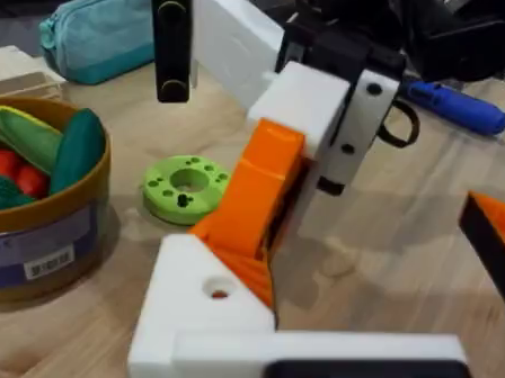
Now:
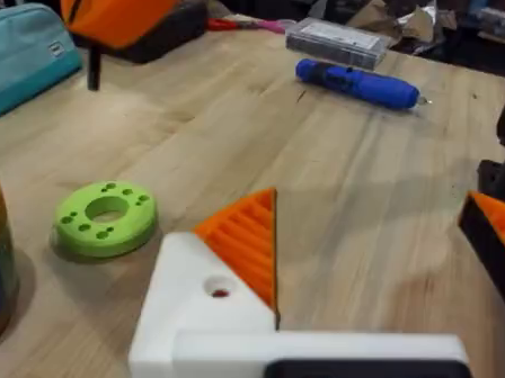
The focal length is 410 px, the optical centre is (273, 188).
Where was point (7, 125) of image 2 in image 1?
[109, 91]
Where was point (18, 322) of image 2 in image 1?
[100, 266]
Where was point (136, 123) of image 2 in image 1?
[223, 107]
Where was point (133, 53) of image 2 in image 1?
hidden
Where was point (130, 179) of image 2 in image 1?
[211, 157]
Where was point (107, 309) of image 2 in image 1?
hidden
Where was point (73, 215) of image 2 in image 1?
[159, 180]
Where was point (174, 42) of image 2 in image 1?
hidden
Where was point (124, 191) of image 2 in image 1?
[206, 167]
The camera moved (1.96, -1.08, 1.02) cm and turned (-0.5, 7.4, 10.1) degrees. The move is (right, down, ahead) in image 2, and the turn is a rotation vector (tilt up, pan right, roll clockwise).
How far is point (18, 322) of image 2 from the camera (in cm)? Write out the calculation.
In image 1: (100, 266)
Lens distortion: small
With the camera's turn undone = (100, 266) rotated by (0.5, -7.4, -10.1) degrees = (52, 303)
Disparity in x = 52 - 18 = 34 px
Pixels from centre = 52 - 273 = -221 px
Depth = (focal length · move right - pixels from centre · move ahead) / disparity = (410 · 1.96 - (-221) · 1.02) / 34 = (803.6 - (-225.42)) / 34 = 1029.02 / 34 = 30.3 cm
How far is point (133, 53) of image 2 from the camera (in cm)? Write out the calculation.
In image 1: hidden, so can't triangulate
Depth ≈ 68.2 cm
